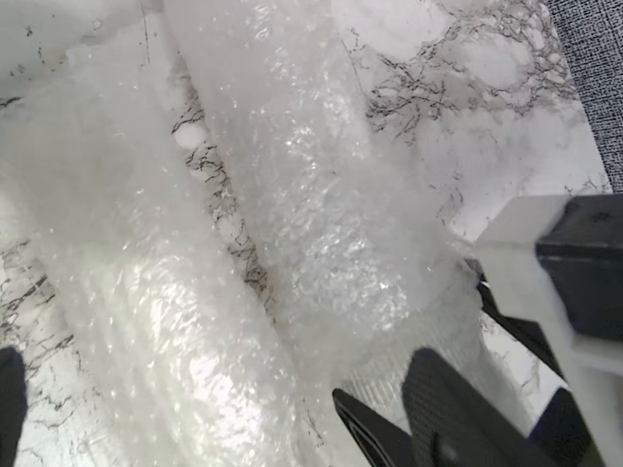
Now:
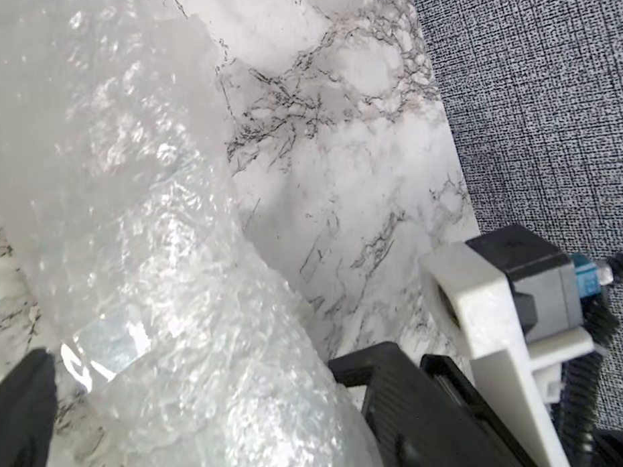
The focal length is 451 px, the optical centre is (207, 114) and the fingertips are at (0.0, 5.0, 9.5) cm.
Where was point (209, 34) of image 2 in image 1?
[342, 23]
